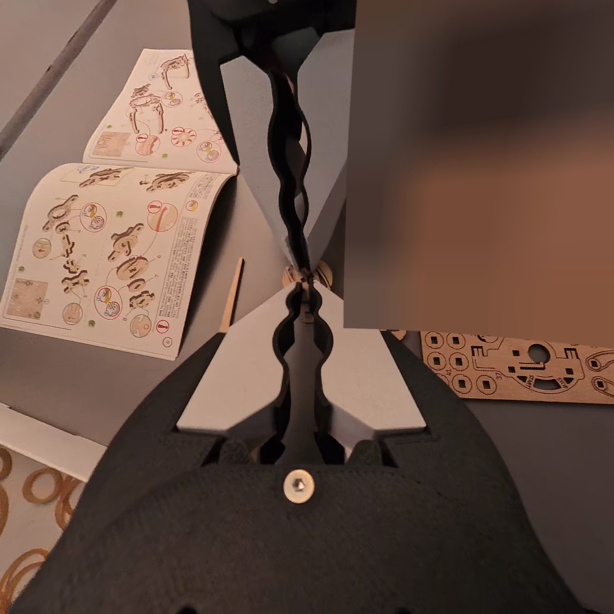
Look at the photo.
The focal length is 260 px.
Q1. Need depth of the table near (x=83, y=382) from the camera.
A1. Around 16.4 cm.

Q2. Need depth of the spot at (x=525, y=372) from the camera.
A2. Around 14.2 cm.

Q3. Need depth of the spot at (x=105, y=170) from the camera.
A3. Around 20.3 cm.

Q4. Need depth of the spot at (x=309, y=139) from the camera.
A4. Around 11.8 cm.

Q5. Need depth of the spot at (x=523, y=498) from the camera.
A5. Around 12.6 cm.

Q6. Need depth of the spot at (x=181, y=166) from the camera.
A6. Around 21.2 cm.

